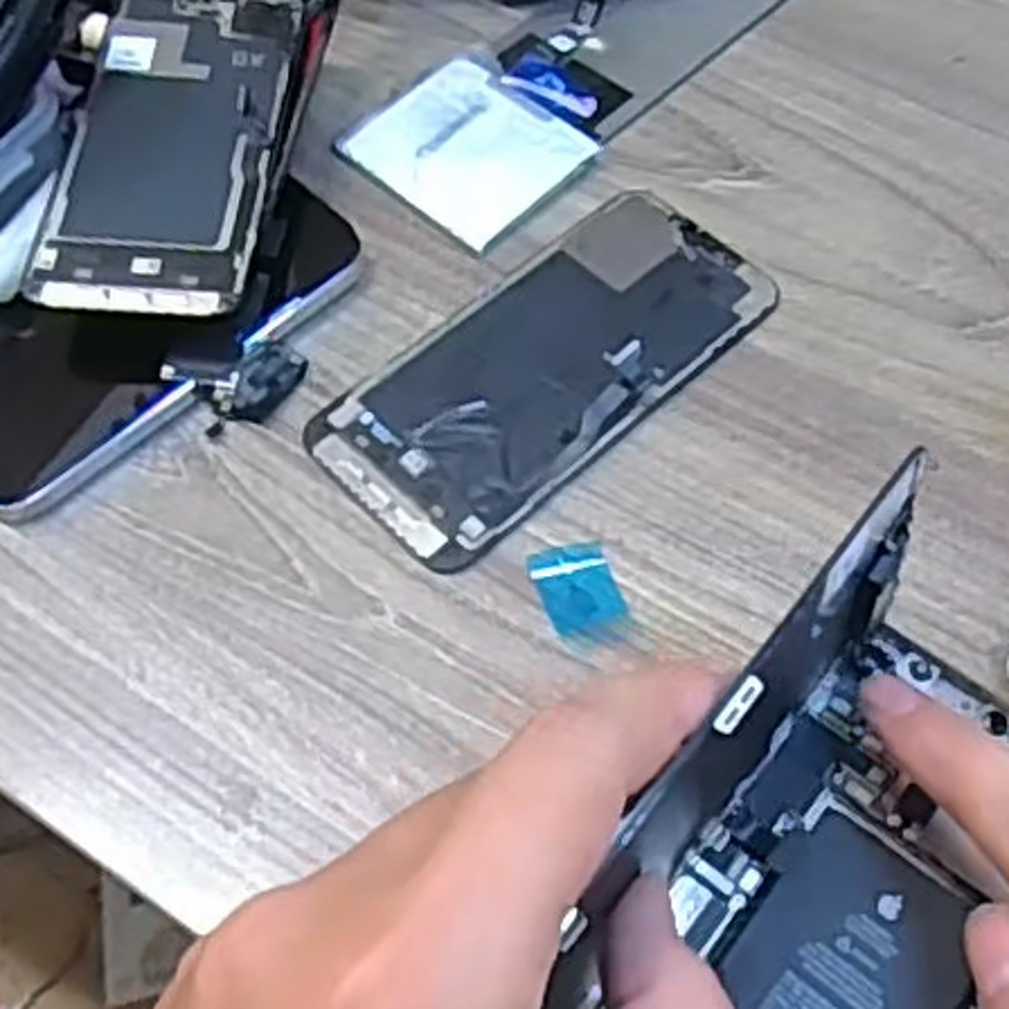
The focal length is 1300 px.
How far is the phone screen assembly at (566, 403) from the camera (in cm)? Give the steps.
Edges: (366, 514), (704, 230)
Physical size ≈ 14.5 cm
Size in pixels = √((704 - 366)² + (514 - 230)²) = 441 px
Depth = focal length × physical size / size in pixels = 1300 × 14.5 / 441 = 42.7 cm
